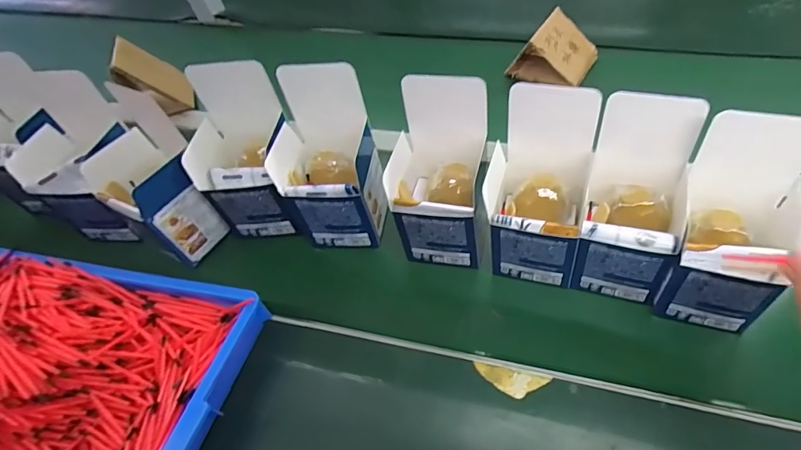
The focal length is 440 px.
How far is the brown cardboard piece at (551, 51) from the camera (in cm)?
67.0
